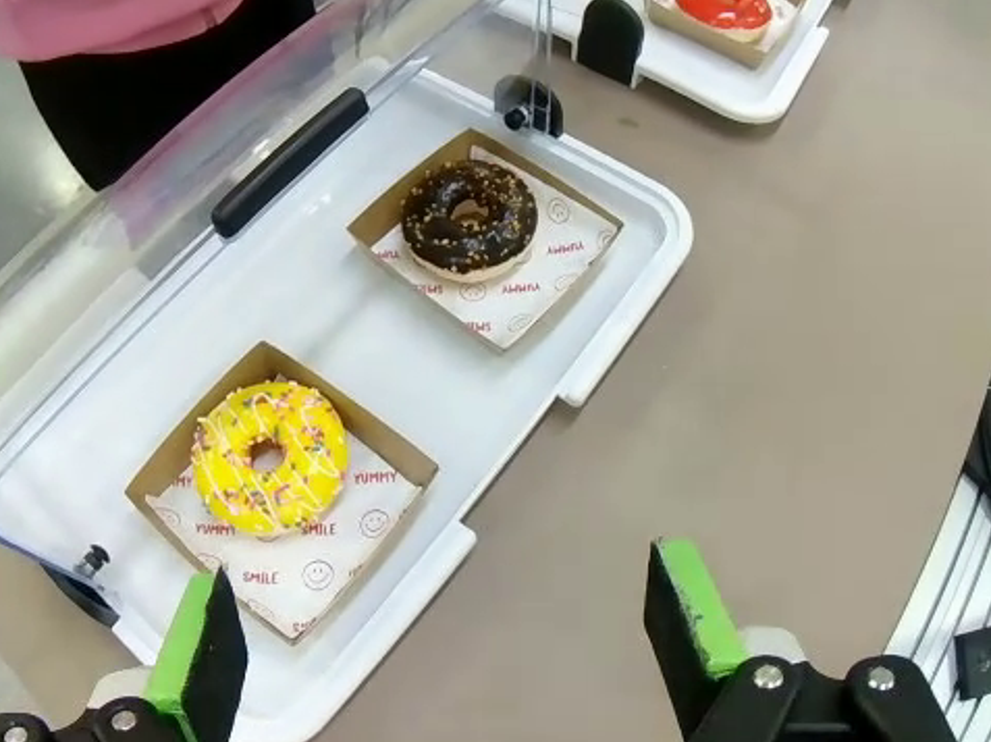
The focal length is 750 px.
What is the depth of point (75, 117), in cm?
77.3
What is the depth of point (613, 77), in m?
0.601
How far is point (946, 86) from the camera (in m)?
0.597
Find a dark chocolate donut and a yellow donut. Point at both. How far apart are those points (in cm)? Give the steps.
Dark chocolate donut: at (478, 240), depth ~ 48.7 cm
Yellow donut: at (289, 416), depth ~ 43.3 cm
Offset across the image ~ 15.9 cm
Depth offset = 48.7 - 43.3 = 5.4 cm
Distance = sqrt(offset across the image**2 + depth offset**2) = sqrt(15.9**2 + 5.4**2) = 16.8 cm
